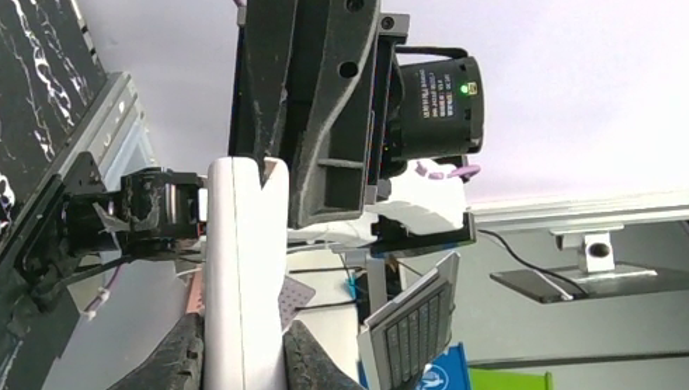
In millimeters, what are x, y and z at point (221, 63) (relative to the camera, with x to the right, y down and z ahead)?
(-166, -174, 810)

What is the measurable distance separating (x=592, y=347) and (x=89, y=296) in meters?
3.32

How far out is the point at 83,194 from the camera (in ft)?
2.11

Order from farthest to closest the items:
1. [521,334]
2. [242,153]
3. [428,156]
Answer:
[521,334] → [428,156] → [242,153]

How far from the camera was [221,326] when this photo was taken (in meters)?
0.12

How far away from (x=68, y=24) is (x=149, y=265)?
340 millimetres

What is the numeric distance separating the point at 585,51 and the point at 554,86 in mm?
54

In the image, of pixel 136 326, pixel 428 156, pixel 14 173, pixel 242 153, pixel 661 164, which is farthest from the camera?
pixel 661 164

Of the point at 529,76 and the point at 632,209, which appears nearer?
the point at 529,76

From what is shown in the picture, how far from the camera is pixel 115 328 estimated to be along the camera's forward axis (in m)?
0.69

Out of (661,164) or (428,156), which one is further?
(661,164)

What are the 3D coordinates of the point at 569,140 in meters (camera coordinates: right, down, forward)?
(0.304, -0.072, 0.899)

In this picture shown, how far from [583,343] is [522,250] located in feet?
9.08

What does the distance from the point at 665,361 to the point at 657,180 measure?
9.444ft

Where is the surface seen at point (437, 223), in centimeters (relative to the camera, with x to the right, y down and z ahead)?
(8.6, 2.9, 60.4)

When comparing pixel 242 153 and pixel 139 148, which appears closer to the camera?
pixel 242 153

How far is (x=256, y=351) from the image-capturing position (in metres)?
0.11

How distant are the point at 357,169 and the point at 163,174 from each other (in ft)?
1.10

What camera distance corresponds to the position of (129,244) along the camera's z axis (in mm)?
561

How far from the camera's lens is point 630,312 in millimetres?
3611

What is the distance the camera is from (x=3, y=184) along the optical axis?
0.51 metres

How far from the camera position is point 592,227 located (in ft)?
3.15

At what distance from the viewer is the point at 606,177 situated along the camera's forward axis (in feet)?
3.07
